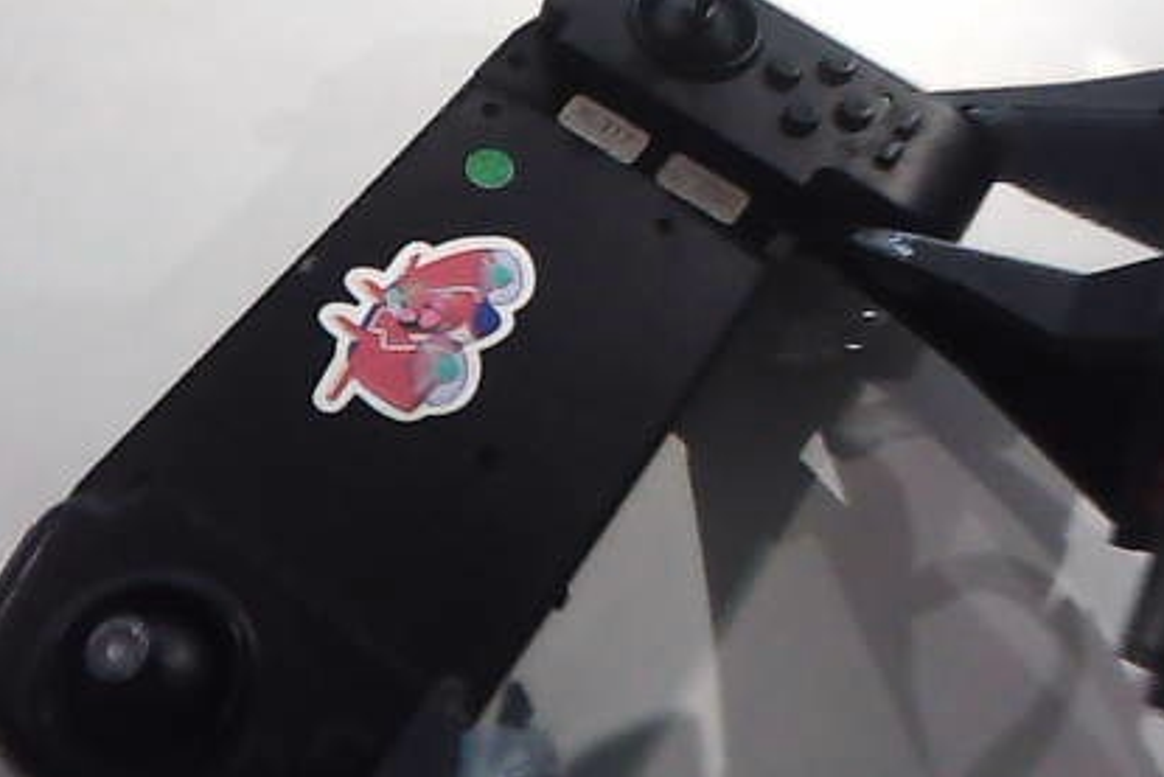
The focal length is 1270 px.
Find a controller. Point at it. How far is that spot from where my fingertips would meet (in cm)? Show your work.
Where the fingertips would meet: pixel (474, 732), depth ≈ 9.5 cm
Controller: pixel (340, 525), depth ≈ 22.9 cm
Forward = object depth - fingertip depth = 22.9 - 9.5 = 13.4 cm
Right of the fingertips ≈ -3.7 cm
Down from the fingertips ≈ 1.7 cm
Distance = √(forward² + right² + down²) = √(13.4² + (-3.7)² + 1.7²) = 14.0 cm
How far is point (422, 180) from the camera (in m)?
0.268
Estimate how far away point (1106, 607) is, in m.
0.297
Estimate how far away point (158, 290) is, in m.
0.270
